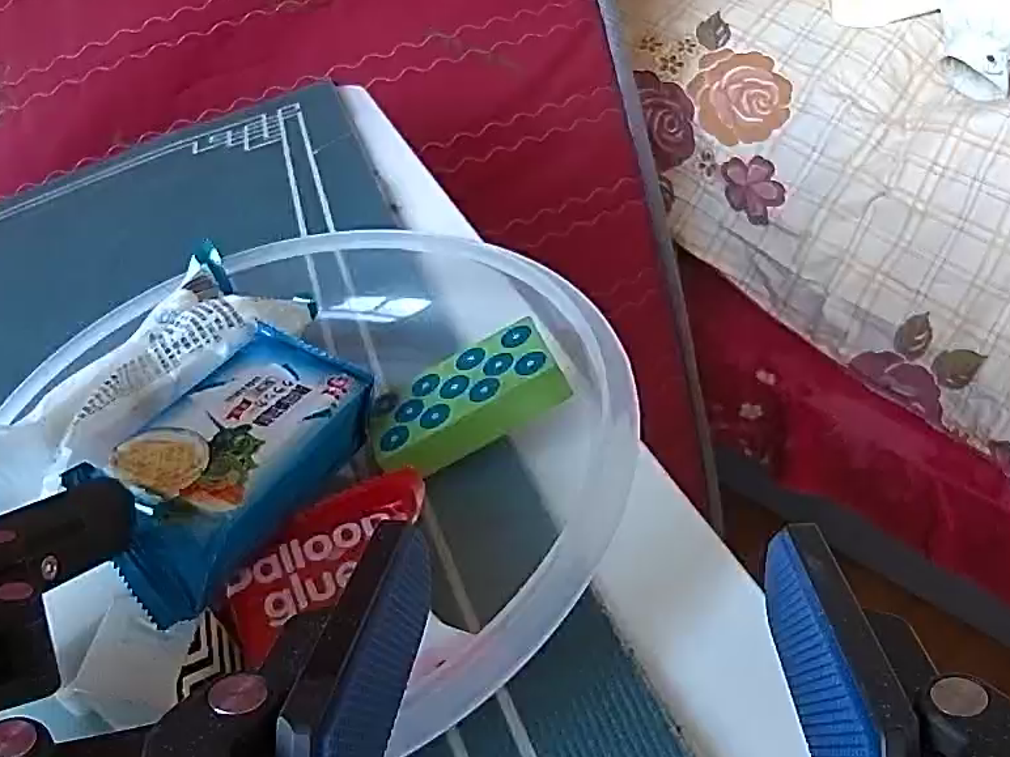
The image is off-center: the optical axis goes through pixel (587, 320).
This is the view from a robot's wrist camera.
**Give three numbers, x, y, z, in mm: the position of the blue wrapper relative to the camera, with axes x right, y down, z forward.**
(-88, 29, 196)

